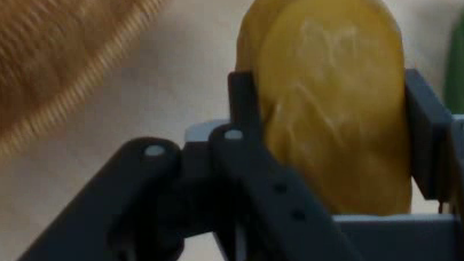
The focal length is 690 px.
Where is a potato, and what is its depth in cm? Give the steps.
Pixel: (333, 89)
Edges: (258, 97), (404, 88)
Span in the image = sqrt((404 - 258)^2 + (97 - 88)^2) = 146 px
Physical span: about 3.7 cm
Distance from the camera = focal length * physical span / span in the image = 690 * 3.7 / 146 = 17.5 cm
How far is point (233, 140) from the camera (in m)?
0.141
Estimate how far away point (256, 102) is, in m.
0.172
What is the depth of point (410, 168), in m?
0.170
